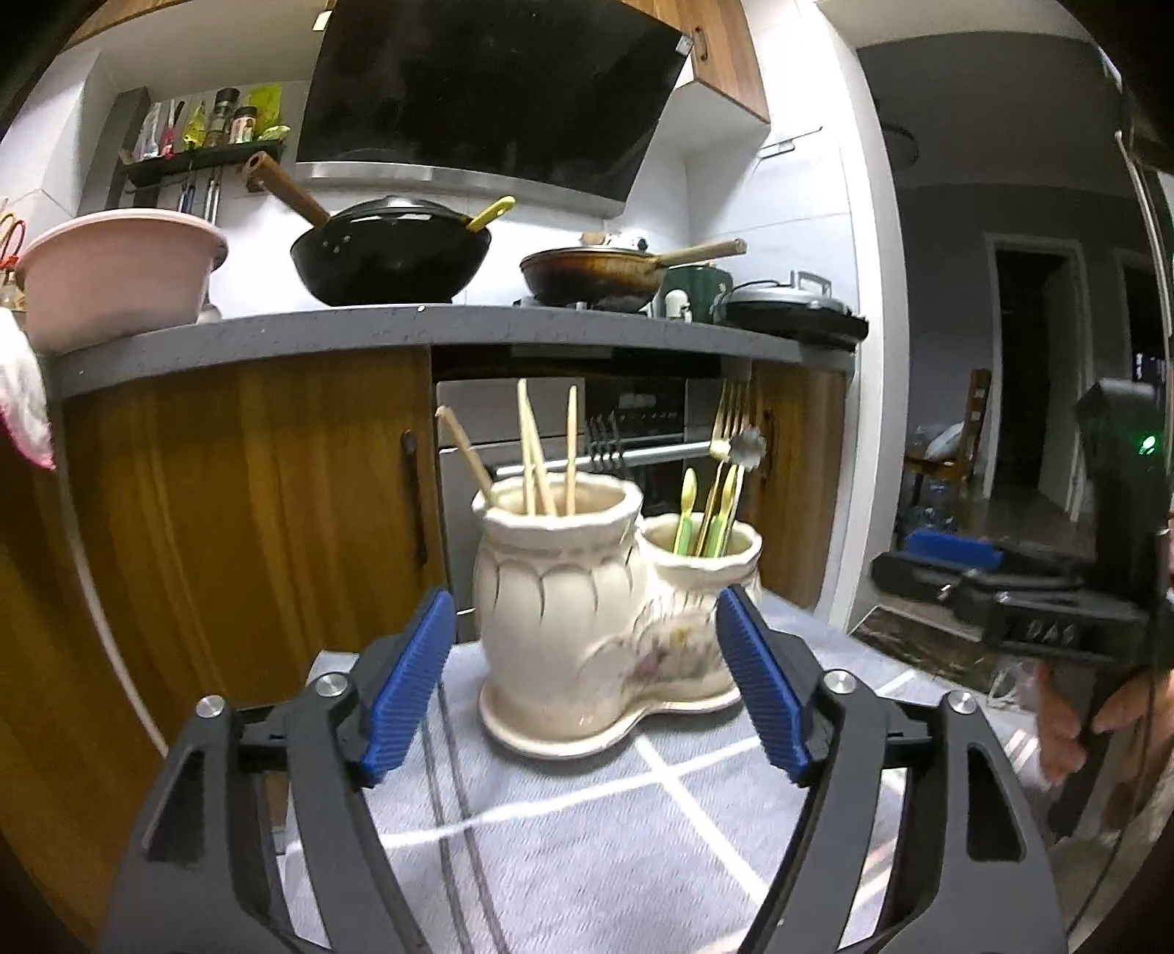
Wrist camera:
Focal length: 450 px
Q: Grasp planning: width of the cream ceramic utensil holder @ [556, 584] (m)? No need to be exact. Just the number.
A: 0.08
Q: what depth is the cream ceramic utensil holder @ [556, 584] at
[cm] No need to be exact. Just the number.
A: 20
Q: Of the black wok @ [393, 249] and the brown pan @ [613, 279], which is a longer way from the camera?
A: brown pan
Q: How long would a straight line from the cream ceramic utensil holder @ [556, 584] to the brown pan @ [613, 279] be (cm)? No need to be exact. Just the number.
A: 77
